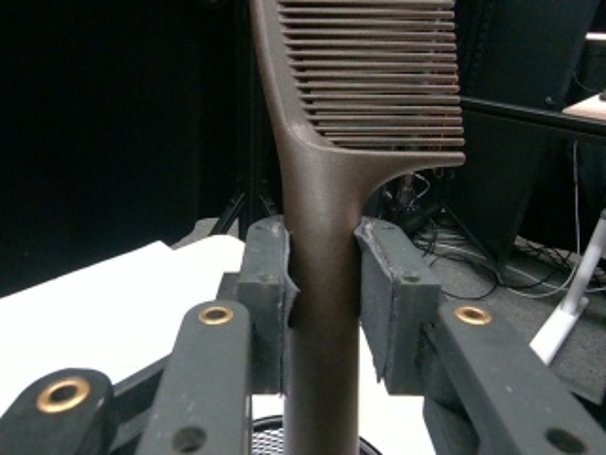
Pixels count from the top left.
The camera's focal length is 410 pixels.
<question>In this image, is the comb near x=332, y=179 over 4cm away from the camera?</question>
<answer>yes</answer>
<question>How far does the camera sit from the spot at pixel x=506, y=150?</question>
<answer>roughly 146.6cm</answer>
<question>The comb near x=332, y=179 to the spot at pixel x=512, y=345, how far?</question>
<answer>roughly 5.1cm</answer>
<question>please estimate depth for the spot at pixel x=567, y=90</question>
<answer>roughly 119.4cm</answer>
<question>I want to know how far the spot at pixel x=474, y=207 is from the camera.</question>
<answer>roughly 168.3cm</answer>
